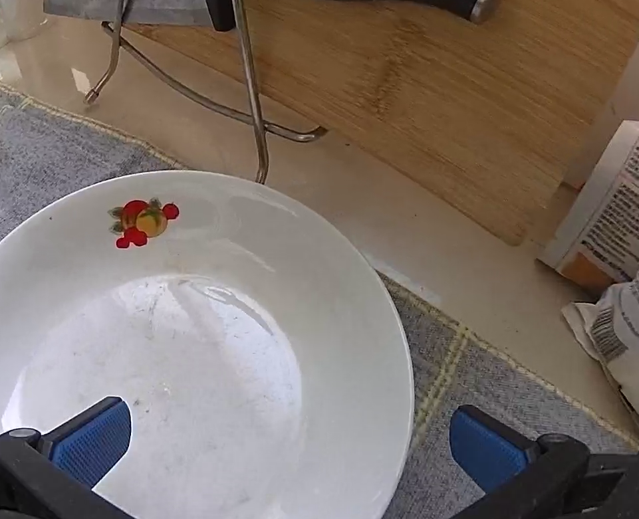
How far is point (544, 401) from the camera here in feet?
0.639

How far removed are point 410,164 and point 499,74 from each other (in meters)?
0.050

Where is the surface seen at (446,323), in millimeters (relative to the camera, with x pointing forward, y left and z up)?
(212, -56, -27)

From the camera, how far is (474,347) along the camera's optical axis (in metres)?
0.207

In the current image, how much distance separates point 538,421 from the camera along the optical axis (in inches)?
7.47

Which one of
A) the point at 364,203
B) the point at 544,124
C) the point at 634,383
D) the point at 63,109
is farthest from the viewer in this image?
the point at 63,109

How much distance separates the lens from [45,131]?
0.260 meters

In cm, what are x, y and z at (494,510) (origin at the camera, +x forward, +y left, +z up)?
(6.5, -2.7, -3.7)

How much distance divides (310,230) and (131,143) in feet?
0.427

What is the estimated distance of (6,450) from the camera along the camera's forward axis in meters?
0.076

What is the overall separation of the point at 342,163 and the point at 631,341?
0.557 feet

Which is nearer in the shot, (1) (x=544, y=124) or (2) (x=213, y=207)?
(1) (x=544, y=124)

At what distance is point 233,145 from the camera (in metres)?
0.263

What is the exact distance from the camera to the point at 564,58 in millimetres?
141

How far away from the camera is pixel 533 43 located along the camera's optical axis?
0.472 feet

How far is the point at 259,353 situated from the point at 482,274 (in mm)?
114

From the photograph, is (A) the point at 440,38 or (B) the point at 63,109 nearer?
(A) the point at 440,38

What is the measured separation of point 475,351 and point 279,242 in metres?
0.096

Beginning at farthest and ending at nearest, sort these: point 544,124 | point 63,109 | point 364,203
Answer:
point 63,109
point 364,203
point 544,124

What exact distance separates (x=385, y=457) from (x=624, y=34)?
15.8 cm

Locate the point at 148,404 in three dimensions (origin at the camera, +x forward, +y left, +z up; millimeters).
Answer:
(176, 65, -55)

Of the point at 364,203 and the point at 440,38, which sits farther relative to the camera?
the point at 364,203

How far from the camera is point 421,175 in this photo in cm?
18.7
